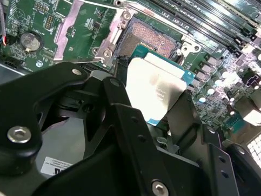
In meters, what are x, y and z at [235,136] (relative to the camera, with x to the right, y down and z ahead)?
(0.139, 0.051, 0.279)

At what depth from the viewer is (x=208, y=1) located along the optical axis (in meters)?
0.201

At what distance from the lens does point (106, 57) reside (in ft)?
0.773

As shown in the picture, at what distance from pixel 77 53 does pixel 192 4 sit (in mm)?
130

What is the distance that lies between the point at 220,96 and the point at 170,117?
139mm

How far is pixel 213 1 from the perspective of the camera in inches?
7.89

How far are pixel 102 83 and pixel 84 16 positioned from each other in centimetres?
13.0

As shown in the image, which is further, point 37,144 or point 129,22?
point 129,22

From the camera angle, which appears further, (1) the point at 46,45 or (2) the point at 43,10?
(1) the point at 46,45

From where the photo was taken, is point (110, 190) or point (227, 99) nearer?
point (110, 190)

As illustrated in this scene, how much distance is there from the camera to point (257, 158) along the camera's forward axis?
239 millimetres

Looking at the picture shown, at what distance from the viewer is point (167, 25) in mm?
205

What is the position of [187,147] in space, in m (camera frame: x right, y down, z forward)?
(0.032, 0.028, 0.119)

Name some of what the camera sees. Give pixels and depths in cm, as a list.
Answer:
- round silver coin battery (30, 41): 22.8 cm
- cpu cover (64, 31): 22.5 cm

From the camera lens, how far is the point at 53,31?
0.227m

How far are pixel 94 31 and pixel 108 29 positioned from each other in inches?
0.57

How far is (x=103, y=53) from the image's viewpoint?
9.10 inches

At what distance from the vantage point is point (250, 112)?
24.2cm
